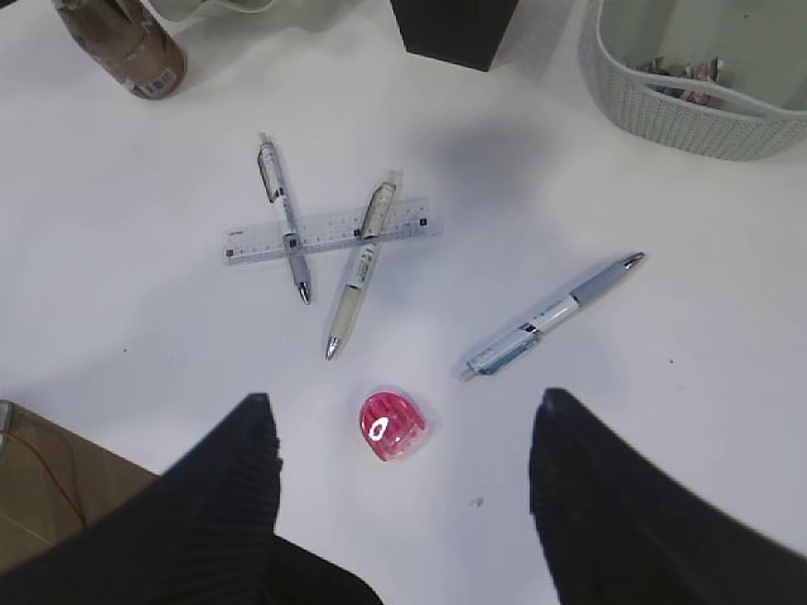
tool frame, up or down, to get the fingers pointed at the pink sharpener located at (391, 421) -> down
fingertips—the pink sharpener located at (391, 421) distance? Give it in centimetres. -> 29.2 centimetres
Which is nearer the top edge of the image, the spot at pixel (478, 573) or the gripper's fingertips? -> the gripper's fingertips
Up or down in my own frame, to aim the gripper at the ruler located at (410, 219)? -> down
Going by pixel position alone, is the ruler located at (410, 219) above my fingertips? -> yes
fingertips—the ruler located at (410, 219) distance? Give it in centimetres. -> 34.1 centimetres
